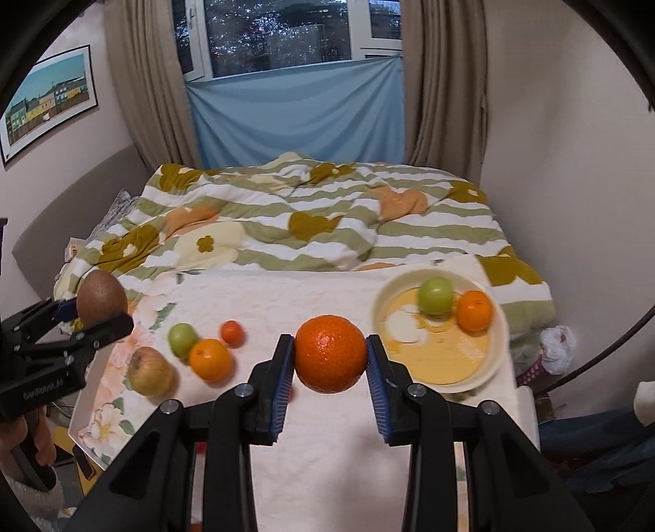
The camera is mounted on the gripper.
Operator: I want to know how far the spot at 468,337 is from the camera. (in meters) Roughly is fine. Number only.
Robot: 0.31
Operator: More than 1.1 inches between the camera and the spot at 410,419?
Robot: yes
